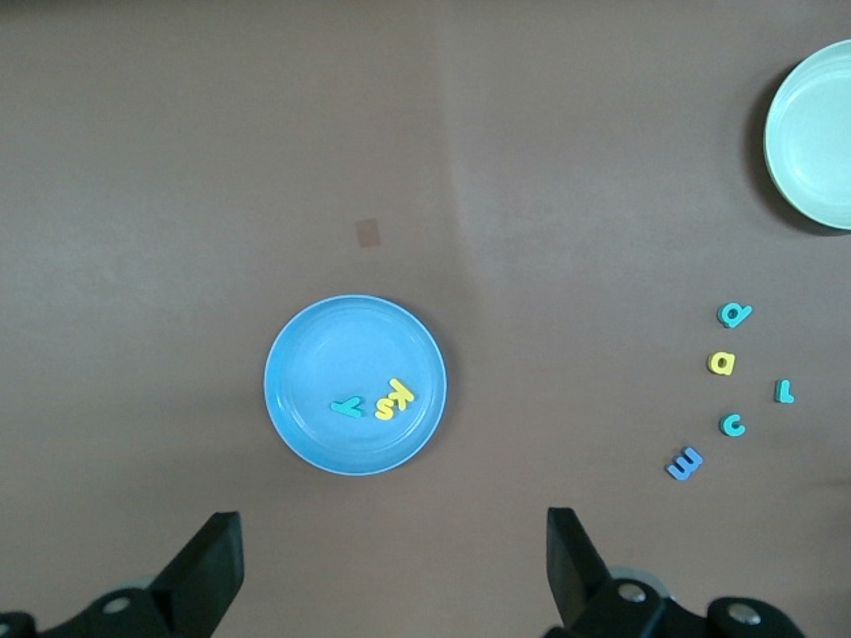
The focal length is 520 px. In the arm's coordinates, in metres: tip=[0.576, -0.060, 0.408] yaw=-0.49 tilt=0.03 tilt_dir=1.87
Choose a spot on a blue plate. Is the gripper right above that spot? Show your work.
Blue plate: at (333, 364)
Where the gripper would land: (428, 356)
Gap right in the picture ≈ -0.107 m
Gap up in the picture ≈ -0.008 m
Picture right, in the arm's axes = (cos(yaw), sin(yaw)) = (cos(-0.49), sin(-0.49)) = (0.882, -0.471)
Picture up, in the arm's axes = (-sin(yaw), cos(yaw)) = (0.471, 0.882)
Move = gap right × picture right + gap up × picture up = -0.107 × (0.882, -0.471) + (-0.008) × (0.471, 0.882) = (-0.098, 0.043) m
New position = tip + move = (0.576, -0.060) + (-0.098, 0.043) = (0.478, -0.017) m
Length of the move = √((-0.098)² + 0.043²) = 0.107 m
Lined up (within 0.02 m)? 0.107 ≥ 0.02, so no
